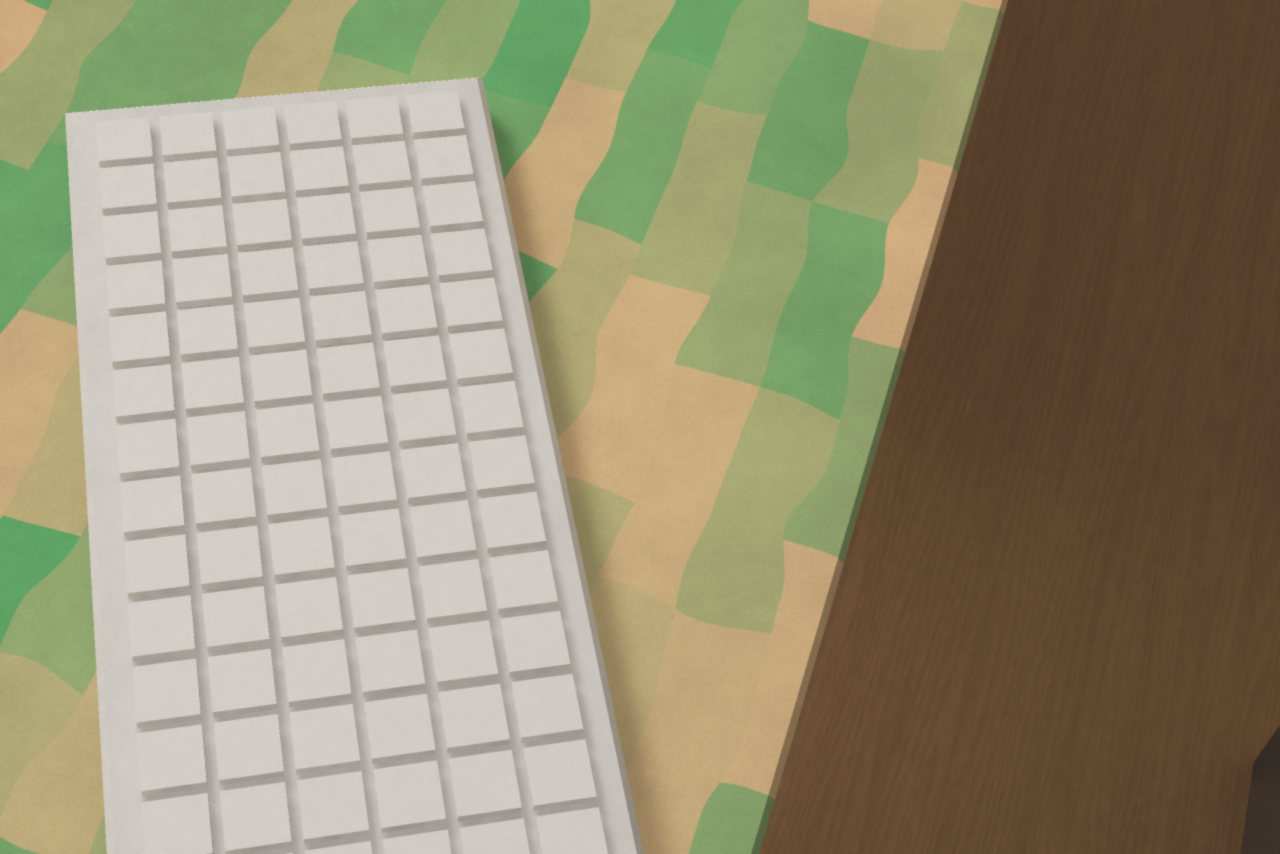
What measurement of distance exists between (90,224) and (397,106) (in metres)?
0.10

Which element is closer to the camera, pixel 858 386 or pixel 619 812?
pixel 619 812

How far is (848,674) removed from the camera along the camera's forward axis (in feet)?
4.57

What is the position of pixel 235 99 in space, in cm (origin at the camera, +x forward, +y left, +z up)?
(65.6, 12.6, 10.2)

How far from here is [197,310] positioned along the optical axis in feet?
1.98

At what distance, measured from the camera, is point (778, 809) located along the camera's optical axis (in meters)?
1.33

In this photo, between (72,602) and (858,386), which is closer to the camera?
(72,602)

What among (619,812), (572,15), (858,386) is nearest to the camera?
(619,812)

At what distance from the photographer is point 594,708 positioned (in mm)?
545

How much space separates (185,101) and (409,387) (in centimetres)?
14.4

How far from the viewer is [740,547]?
0.59m

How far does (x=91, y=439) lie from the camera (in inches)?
22.84

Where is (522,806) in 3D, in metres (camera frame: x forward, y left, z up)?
(0.528, 0.029, -0.095)

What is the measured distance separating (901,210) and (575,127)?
0.355 ft

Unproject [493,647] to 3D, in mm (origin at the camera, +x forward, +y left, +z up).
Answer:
(549, 38, -58)

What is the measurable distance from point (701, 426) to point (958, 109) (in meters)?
0.16

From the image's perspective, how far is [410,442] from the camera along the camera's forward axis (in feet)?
1.92

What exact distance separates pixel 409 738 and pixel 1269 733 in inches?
38.91

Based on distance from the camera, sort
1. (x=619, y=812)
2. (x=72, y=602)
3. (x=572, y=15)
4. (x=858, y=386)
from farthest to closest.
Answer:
(x=572, y=15) > (x=858, y=386) > (x=72, y=602) > (x=619, y=812)

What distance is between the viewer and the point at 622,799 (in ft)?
1.74

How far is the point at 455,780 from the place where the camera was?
52.7 centimetres

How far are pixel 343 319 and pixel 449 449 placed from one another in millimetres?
55

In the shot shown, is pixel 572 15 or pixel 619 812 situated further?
pixel 572 15
